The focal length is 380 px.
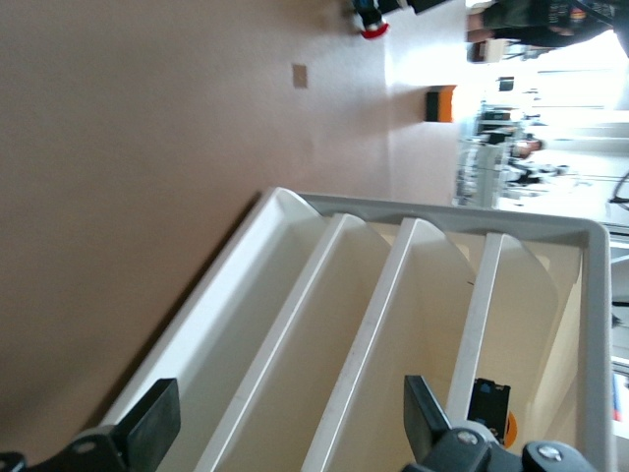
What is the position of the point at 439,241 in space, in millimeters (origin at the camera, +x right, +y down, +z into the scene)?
(102, 1, 316)

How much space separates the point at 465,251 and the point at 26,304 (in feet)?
1.021

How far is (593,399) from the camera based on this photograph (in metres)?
0.216

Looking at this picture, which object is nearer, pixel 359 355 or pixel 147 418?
pixel 147 418

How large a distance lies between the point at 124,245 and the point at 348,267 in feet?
0.599

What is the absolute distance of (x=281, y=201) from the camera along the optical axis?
1.245ft

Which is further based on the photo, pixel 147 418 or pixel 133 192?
pixel 133 192

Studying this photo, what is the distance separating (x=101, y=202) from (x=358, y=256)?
21.0cm

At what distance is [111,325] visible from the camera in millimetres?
260

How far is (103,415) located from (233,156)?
0.226 m

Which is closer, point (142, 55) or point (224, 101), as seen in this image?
point (142, 55)

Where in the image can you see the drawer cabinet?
(413, 324)

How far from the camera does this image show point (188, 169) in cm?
30.0

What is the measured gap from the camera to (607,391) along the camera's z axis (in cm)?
21.6

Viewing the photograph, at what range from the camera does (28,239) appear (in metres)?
0.208

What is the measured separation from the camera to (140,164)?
26.2 cm

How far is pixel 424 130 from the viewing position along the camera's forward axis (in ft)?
3.096

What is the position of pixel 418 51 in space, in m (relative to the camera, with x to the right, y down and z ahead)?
(0.213, -0.399, 0.801)
